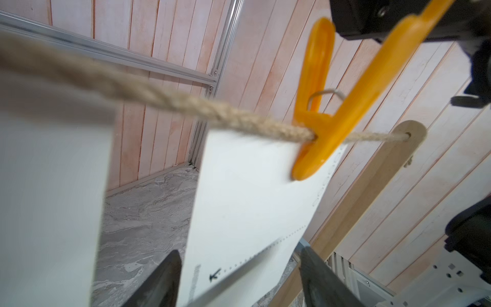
Distance between end-effector fingertips and the yellow clothespin at (331, 119), in mm? 78 millimeters.
